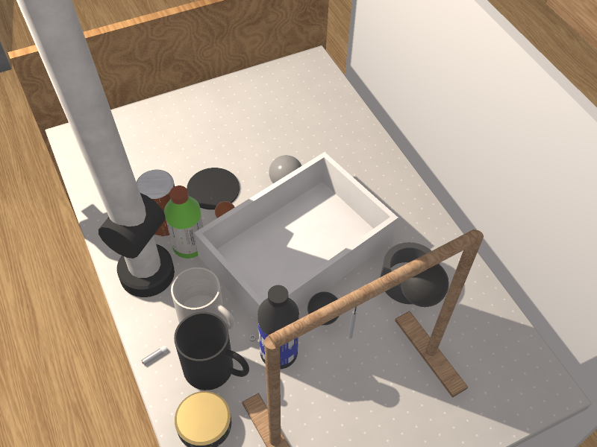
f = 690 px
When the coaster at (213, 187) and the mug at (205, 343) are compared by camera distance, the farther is the coaster.
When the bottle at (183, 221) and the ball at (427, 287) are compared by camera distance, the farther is the bottle.
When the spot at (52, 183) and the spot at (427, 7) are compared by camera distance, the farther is the spot at (52, 183).
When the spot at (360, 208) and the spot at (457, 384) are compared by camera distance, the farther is the spot at (360, 208).
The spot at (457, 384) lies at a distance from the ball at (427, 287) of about 32 cm.
